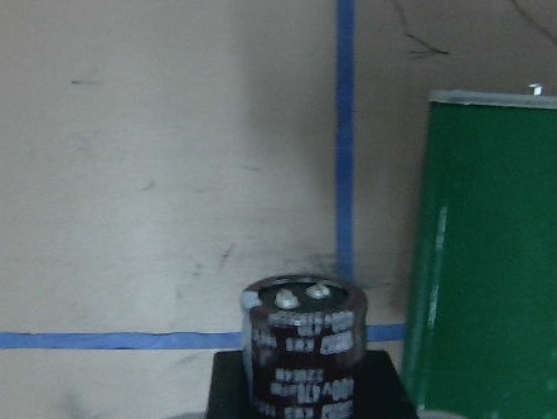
Operator: Do you see a capacitor anywhere?
Robot: yep
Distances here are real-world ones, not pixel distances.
Operator: I'd like to know the distance between point (441,383) and point (396,313). Tell me briefly.
Robot: From point (441,383) to point (396,313) it is 70 millimetres.
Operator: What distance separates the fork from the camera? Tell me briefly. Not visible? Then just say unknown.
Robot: unknown
Operator: farther from camera: point (507,408) or point (377,410)? Use a full sentence.
Robot: When point (507,408) and point (377,410) are compared by camera distance, the farther is point (507,408).
